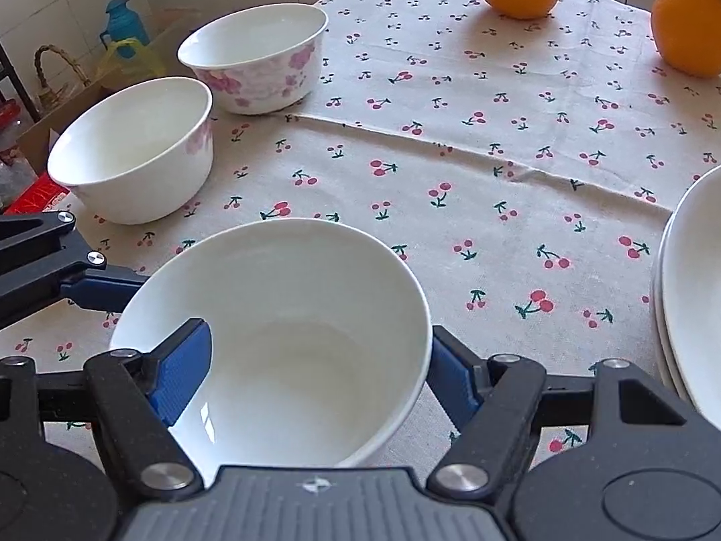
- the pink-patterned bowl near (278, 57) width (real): 86 millimeters.
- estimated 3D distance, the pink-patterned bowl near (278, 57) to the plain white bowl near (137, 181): 121 millimeters.
